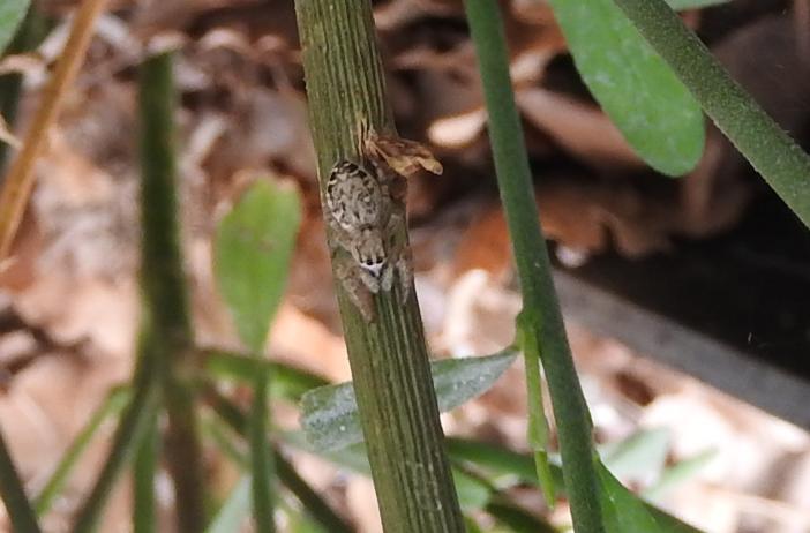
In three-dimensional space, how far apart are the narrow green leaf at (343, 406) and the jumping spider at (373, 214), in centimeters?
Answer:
1.8
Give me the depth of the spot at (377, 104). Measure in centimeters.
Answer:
9.4
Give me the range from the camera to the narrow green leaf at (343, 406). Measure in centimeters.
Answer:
11.0
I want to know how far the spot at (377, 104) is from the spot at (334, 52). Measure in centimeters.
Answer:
0.4
